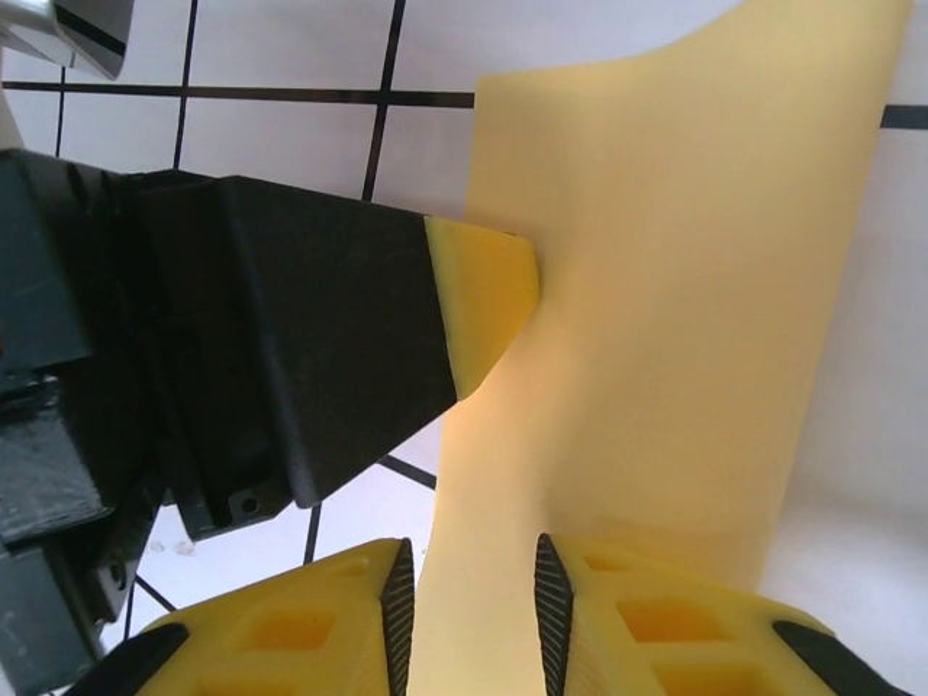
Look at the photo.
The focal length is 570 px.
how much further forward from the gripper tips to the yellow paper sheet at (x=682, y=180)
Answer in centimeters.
~5.5 centimeters
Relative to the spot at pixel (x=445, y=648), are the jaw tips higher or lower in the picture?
higher
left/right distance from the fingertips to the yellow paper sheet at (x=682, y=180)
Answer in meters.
right 0.043 meters
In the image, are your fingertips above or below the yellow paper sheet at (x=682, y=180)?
below
